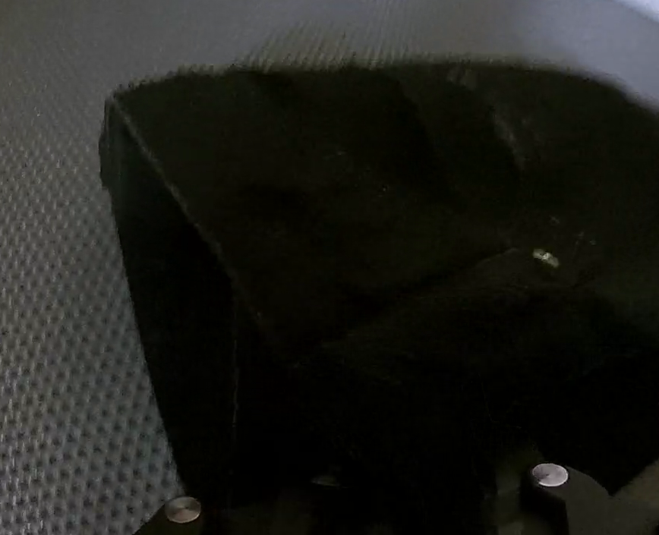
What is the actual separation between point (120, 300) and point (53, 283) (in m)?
0.029

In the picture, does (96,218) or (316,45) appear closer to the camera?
(96,218)

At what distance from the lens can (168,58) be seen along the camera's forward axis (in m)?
0.219

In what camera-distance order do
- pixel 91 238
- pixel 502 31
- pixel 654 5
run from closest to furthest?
1. pixel 91 238
2. pixel 502 31
3. pixel 654 5

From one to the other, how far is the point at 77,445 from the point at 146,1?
0.241 m

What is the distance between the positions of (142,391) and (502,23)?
1.192 feet

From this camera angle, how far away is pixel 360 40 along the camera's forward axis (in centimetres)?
26.3

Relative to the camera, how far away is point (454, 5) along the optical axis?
31.8 cm

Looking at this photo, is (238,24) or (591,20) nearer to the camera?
(238,24)

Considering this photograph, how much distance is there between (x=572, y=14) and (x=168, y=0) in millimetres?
396

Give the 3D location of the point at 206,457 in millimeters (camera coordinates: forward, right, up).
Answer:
(126, -38, -55)

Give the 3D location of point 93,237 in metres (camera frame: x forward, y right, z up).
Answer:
(0.167, -0.094, 0.011)

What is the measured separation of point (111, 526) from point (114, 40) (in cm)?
22.8

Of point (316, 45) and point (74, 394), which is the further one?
point (316, 45)

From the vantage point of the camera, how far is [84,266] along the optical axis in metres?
0.161

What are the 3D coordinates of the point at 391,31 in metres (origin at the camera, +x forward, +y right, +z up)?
(0.277, 0.035, 0.154)

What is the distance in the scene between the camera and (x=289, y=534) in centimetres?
6.6

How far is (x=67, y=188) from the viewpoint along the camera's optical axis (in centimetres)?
17.3

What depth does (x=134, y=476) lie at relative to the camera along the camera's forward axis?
0.132 m

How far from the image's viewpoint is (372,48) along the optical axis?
0.859ft

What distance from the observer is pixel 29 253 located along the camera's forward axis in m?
0.156

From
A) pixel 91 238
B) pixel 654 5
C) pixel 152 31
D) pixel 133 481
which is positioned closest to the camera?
pixel 133 481
